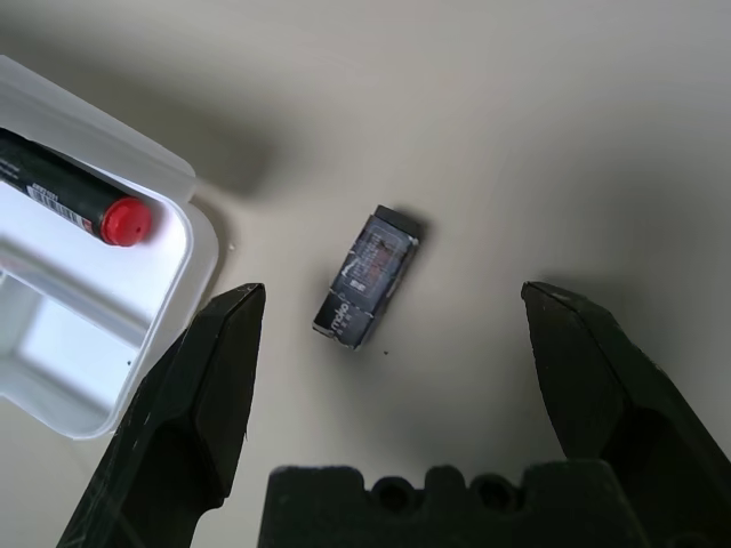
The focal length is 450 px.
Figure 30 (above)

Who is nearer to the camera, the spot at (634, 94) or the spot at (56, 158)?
The spot at (634, 94)

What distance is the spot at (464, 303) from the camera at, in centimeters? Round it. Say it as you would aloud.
Fourteen centimetres

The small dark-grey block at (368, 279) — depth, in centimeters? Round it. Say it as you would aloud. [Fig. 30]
Thirteen centimetres

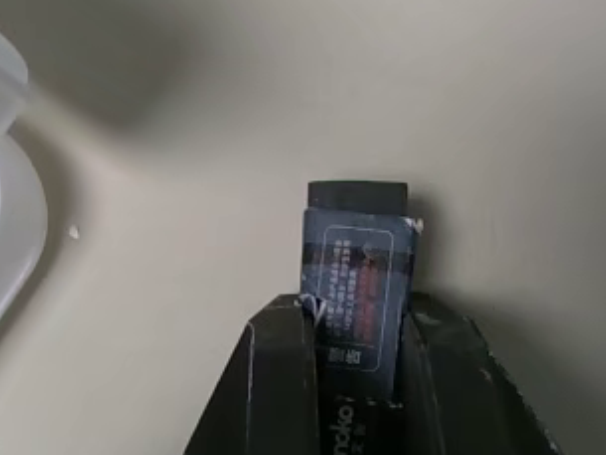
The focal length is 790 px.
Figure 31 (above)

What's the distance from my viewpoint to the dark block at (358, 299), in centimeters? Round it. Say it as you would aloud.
Eleven centimetres

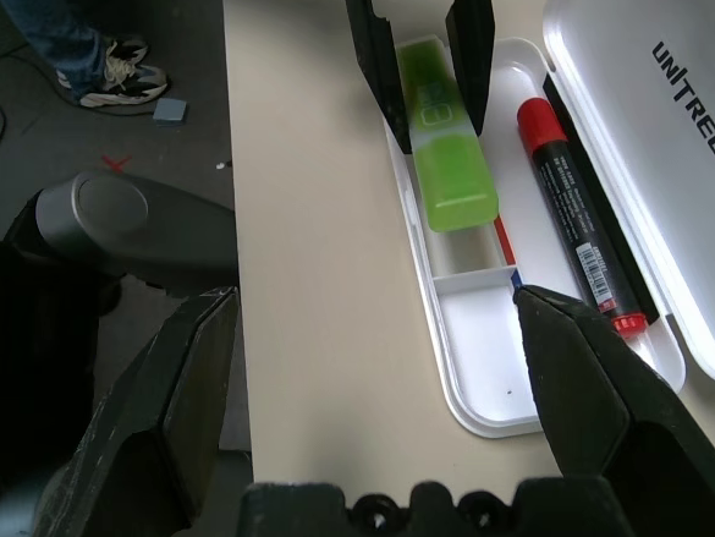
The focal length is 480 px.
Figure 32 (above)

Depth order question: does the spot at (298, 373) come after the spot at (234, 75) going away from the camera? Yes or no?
No

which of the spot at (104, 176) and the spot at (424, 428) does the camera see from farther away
The spot at (104, 176)

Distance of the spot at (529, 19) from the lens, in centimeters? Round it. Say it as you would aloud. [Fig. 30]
Fourteen centimetres

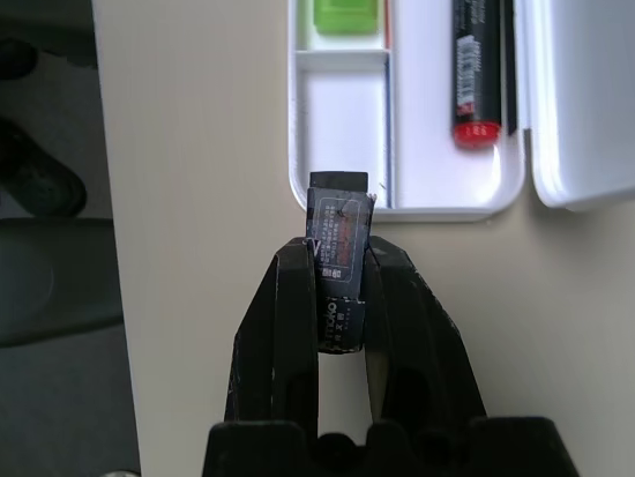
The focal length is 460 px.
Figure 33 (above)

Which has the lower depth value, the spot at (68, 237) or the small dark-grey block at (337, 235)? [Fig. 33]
The small dark-grey block at (337, 235)

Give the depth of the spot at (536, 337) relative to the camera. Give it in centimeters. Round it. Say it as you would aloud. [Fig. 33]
Seventeen centimetres

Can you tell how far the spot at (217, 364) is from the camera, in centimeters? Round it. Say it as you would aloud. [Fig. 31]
Twelve centimetres

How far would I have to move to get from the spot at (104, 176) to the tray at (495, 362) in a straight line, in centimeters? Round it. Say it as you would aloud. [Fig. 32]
Thirty-five centimetres

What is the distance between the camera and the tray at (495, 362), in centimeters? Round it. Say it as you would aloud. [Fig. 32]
Nineteen centimetres

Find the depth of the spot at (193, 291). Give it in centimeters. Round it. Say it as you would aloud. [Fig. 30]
Fifteen centimetres

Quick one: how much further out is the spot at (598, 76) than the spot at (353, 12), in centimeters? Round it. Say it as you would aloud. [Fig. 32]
Four centimetres

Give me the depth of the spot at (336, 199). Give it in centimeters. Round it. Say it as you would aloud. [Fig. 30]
Fifteen centimetres

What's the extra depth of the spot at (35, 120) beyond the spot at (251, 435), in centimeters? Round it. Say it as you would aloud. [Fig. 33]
Eighty-five centimetres

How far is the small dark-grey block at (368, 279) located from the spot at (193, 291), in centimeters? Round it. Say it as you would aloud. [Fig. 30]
Six centimetres

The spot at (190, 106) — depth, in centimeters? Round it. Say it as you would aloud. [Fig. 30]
Sixteen centimetres

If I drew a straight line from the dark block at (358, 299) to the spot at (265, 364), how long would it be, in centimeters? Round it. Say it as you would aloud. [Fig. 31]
Two centimetres

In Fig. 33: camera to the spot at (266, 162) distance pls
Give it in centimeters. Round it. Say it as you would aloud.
Eighteen centimetres

